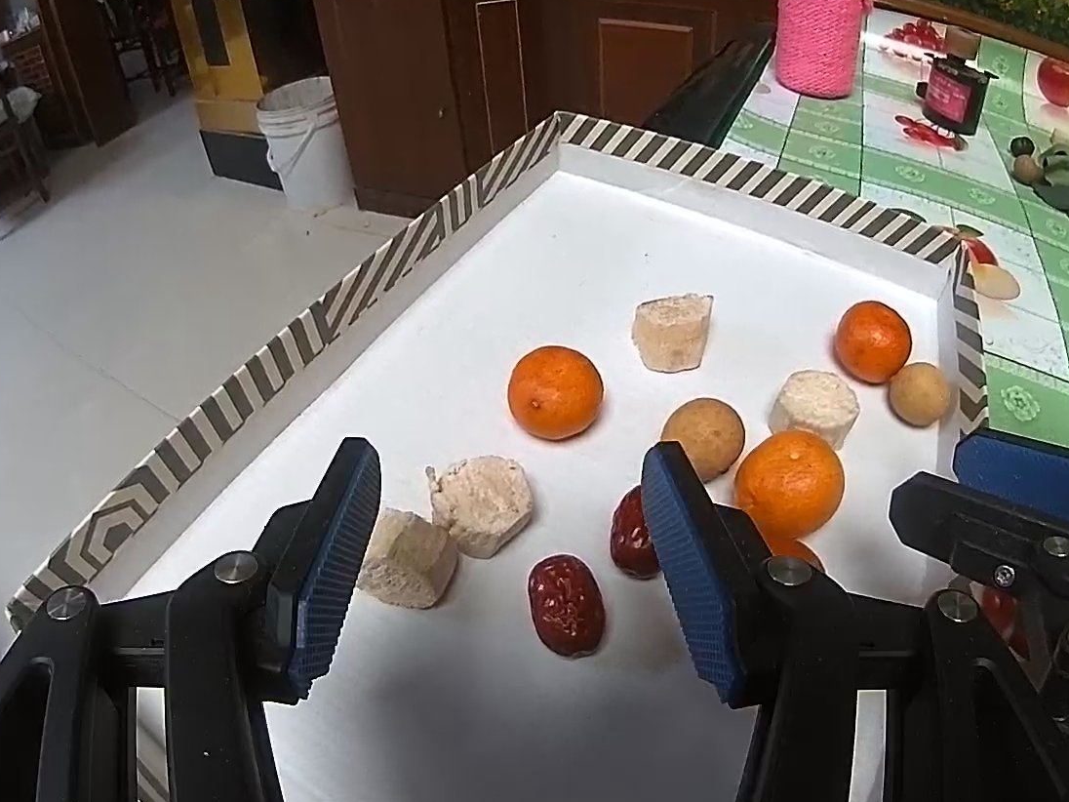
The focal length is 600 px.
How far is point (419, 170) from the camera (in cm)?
162.5
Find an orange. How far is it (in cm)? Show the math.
Position in the image: (556, 389)
Edge pixels: (509, 379), (600, 405)
Size in the image = √((600 − 509)² + (405 − 379)²) = 95 px
True size ≈ 3.0 cm
Distance = focal length × true size ÷ size in the image = 600 × 3.0 ÷ 95 = 18.9 cm
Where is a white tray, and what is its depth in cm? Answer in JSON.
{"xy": [469, 781], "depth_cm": 11.8}
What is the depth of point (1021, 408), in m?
0.196
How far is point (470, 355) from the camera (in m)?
0.228
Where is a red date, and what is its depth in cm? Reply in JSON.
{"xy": [562, 587], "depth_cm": 14.4}
